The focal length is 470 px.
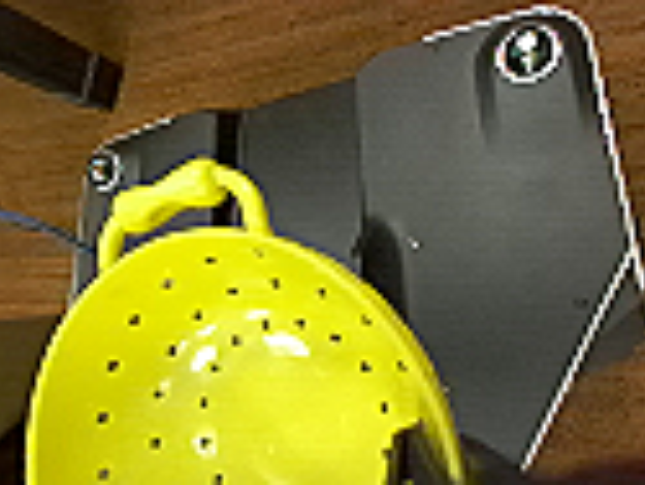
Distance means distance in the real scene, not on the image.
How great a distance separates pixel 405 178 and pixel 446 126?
6.3 centimetres

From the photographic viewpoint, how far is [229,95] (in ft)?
2.28

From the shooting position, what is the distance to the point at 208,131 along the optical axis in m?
0.59

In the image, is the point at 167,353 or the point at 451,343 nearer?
the point at 167,353

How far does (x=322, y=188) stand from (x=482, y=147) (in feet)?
0.62

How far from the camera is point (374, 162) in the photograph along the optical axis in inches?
18.55

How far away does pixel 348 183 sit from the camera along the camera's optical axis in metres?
0.52

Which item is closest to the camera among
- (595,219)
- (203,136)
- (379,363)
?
(379,363)

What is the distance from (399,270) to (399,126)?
14.7 centimetres

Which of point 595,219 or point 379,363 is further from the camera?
point 595,219

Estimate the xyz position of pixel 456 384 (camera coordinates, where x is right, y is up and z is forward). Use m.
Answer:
(0.114, -0.121, 0.388)

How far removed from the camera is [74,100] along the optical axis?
3.233 feet

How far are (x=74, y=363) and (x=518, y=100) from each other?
1.322ft

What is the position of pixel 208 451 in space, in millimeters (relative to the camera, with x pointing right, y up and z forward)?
(-36, -67, 153)

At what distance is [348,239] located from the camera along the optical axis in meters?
0.50

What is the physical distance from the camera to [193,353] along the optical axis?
6.14 inches

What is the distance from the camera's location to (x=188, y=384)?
155 mm

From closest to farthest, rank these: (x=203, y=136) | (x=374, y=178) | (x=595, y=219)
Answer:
(x=595, y=219) < (x=374, y=178) < (x=203, y=136)

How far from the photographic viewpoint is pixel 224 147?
1.982 ft

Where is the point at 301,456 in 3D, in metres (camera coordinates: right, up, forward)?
(-0.006, -0.066, 0.145)

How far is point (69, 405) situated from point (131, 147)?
569mm

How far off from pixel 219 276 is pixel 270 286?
0.01 metres

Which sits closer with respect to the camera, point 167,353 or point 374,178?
point 167,353
